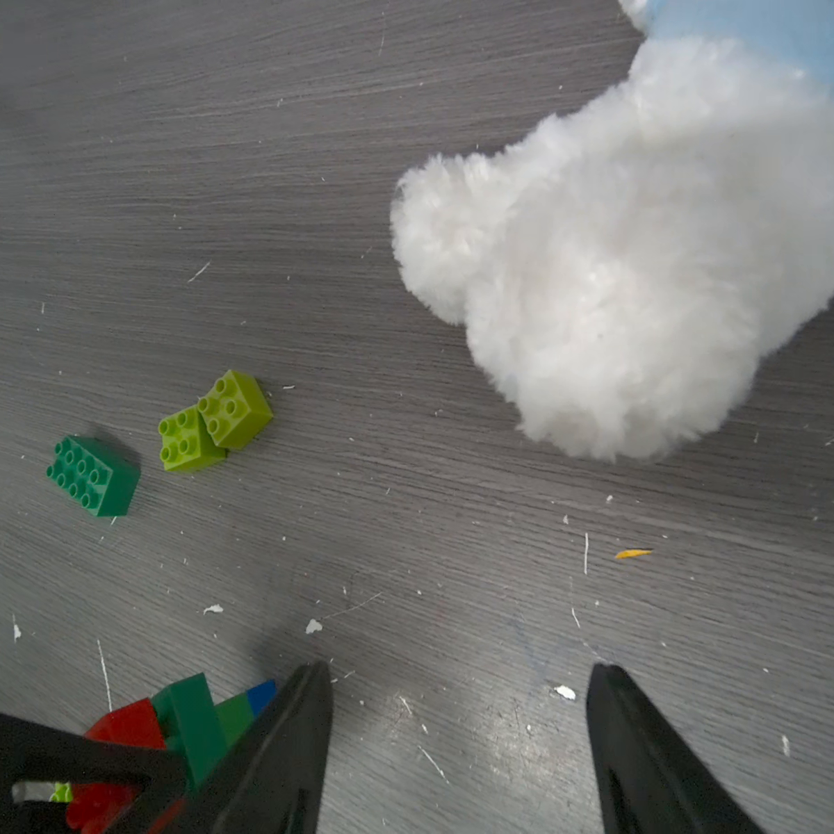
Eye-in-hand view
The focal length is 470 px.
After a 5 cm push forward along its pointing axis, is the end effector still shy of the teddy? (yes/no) No
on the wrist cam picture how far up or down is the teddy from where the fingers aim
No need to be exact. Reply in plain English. Offset is 8 cm up.
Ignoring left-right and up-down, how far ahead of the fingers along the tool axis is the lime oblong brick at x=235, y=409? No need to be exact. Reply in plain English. 18 cm more.
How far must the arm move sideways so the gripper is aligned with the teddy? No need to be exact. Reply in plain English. I'd say 3 cm to the right.
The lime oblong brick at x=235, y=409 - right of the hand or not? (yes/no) No
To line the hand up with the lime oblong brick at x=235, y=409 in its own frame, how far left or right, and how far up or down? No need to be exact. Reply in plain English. Go 14 cm to the left and 3 cm down.
